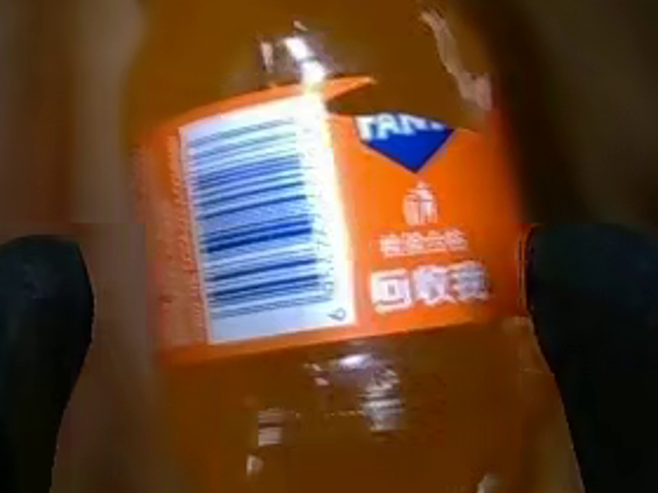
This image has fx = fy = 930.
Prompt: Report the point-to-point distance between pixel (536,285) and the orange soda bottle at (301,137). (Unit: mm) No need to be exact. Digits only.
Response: 36

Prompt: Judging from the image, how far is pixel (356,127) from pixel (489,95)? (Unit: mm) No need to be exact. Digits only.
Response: 24

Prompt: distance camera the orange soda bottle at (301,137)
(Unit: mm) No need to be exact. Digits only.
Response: 118

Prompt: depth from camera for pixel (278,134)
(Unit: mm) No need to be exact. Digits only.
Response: 119

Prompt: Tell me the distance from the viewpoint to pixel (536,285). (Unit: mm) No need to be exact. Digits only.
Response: 99

